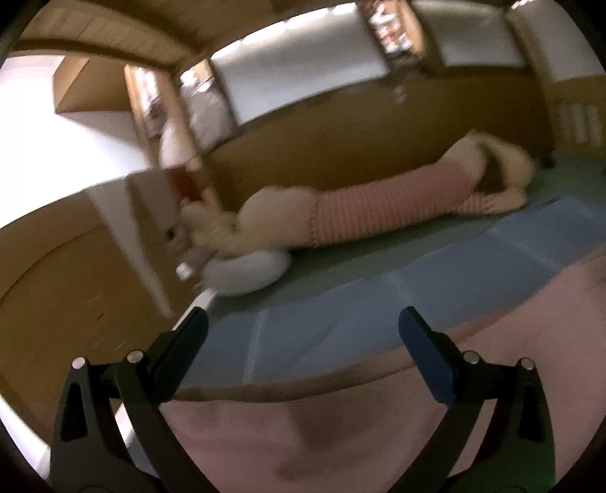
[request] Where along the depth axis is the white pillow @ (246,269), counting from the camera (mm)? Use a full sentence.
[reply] The camera is separated from the white pillow @ (246,269) by 615 millimeters.
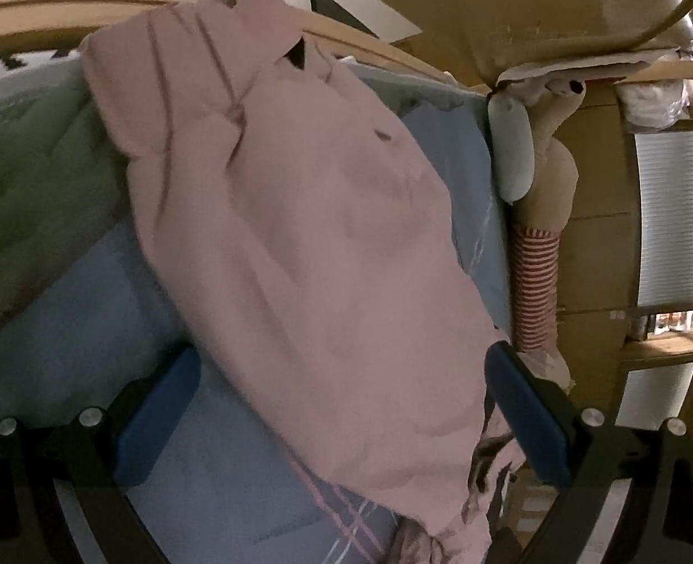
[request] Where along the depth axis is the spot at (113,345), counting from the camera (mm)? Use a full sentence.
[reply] The camera is separated from the spot at (113,345) by 94 millimeters.
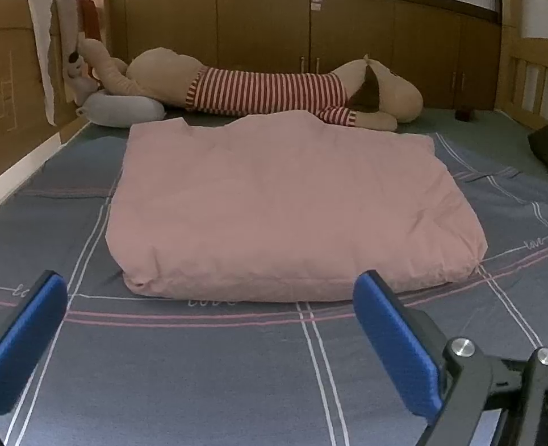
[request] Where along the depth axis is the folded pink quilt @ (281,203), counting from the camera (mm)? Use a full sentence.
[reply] The camera is separated from the folded pink quilt @ (281,203) by 432 millimeters.
